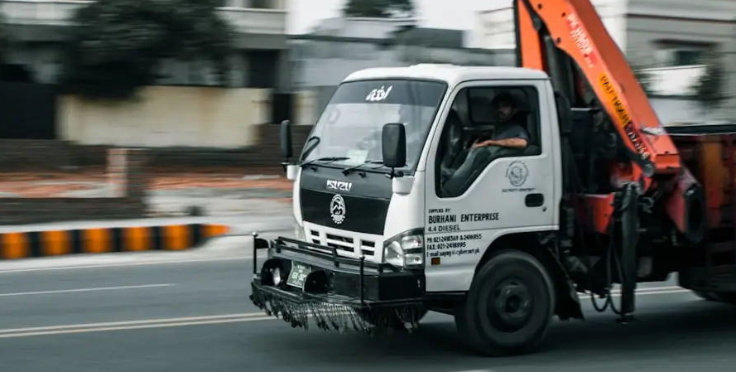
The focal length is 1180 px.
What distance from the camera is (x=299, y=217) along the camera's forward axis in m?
9.75

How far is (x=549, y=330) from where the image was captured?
10.6 meters

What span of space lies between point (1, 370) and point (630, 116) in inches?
210

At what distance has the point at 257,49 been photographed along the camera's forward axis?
3664 centimetres

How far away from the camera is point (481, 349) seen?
9.20 metres

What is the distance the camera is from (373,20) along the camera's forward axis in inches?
1740

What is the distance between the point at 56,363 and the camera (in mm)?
9174

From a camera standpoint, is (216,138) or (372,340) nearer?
(372,340)

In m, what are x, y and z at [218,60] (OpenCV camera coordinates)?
(-4.34, -3.64, 33.77)

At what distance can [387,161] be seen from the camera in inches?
338

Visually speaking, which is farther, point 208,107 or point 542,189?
point 208,107

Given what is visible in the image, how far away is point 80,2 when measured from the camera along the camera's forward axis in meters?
33.8

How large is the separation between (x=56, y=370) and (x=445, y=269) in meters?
3.04

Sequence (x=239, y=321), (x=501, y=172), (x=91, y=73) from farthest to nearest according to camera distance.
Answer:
(x=91, y=73)
(x=239, y=321)
(x=501, y=172)

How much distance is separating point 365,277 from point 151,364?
74.3 inches

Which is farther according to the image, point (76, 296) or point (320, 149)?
point (76, 296)

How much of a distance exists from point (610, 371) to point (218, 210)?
14.7m

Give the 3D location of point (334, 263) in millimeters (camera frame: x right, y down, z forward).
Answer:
(-268, 603, 9193)

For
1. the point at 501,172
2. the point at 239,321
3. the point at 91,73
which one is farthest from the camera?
the point at 91,73

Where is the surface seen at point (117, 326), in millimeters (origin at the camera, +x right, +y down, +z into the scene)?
(-2333, 1304, 10932)

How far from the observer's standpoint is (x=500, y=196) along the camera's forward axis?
29.7 ft

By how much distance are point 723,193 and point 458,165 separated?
8.56 ft

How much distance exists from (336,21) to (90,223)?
85.9 feet
